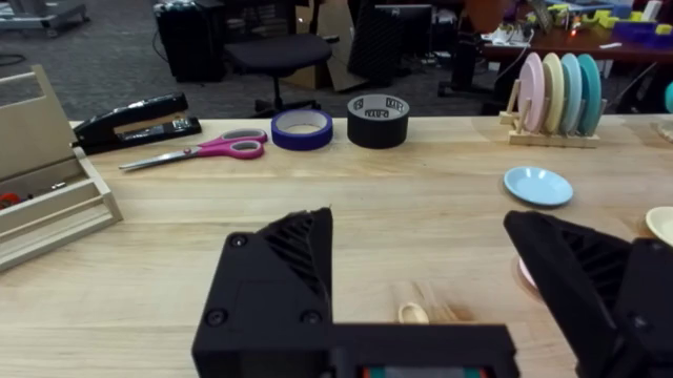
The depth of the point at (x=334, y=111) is 2658 millimetres.
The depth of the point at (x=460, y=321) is 336 millimetres.
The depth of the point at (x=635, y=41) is 1344 millimetres.
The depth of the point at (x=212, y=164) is 547 millimetres.
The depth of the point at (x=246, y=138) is 587 millimetres.
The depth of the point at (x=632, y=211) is 453 millimetres.
